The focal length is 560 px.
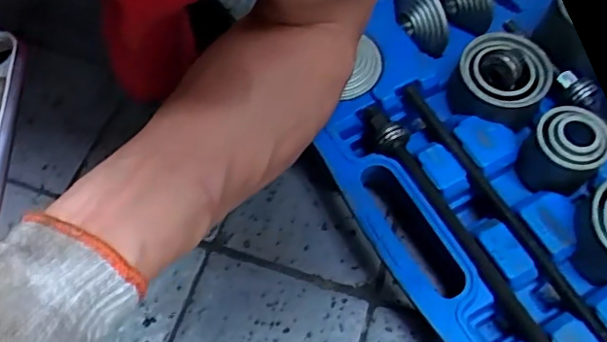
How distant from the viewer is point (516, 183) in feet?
1.643

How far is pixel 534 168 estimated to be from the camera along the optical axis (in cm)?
49.0

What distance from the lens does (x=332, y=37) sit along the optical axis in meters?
0.361

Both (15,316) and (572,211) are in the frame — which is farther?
(572,211)

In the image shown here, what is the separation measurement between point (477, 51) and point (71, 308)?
42.1 centimetres

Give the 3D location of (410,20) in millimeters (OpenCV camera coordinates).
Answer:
(107, -150, 561)

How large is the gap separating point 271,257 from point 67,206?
25.6 cm

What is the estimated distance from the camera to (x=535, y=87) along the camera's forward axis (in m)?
0.495

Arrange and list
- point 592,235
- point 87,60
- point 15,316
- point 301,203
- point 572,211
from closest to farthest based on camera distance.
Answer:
1. point 15,316
2. point 592,235
3. point 572,211
4. point 301,203
5. point 87,60

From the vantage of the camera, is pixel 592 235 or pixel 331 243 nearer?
pixel 592 235

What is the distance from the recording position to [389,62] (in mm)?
548

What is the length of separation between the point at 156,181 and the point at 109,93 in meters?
0.338

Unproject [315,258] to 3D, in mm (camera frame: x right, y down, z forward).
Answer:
(11, 79, 504)

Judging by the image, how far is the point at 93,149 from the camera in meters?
0.559

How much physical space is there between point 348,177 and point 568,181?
194 millimetres

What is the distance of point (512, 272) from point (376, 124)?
0.174 meters

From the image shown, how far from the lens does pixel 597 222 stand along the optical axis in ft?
1.415

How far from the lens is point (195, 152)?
0.987 ft

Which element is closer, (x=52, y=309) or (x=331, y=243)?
(x=52, y=309)

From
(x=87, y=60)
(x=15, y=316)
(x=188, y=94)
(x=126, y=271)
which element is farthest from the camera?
(x=87, y=60)

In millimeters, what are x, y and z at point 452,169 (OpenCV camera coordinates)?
(131, -1, 493)

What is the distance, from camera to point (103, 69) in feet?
1.950

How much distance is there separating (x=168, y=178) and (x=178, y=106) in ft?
0.185
